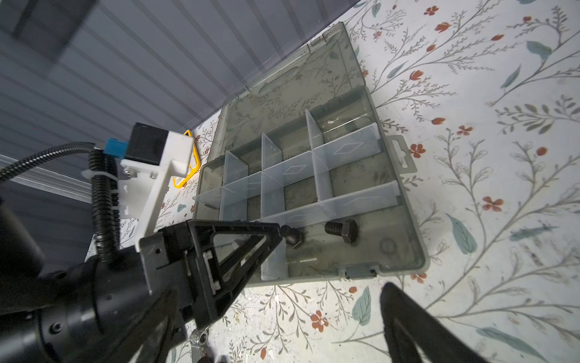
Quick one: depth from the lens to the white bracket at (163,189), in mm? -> Depth: 153mm.
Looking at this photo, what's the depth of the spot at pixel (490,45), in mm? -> Around 232mm.
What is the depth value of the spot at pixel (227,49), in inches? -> About 18.0in.
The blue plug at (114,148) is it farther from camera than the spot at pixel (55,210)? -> no
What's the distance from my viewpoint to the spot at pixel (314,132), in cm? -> The depth is 26.9cm.
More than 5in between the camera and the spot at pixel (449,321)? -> yes
